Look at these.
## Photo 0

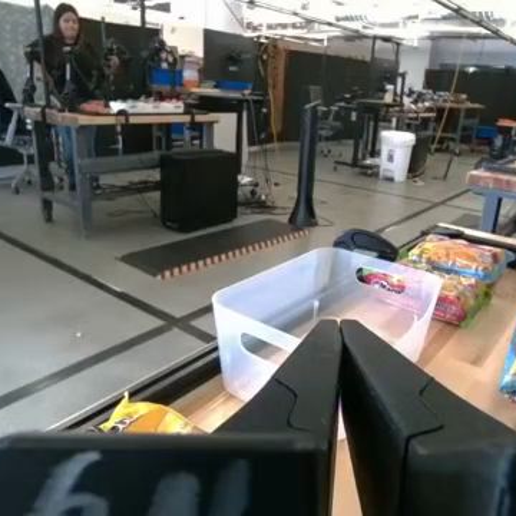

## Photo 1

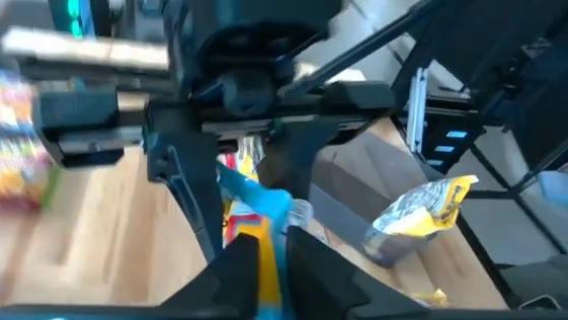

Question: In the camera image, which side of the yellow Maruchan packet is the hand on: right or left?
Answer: left

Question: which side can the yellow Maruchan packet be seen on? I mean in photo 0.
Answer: left

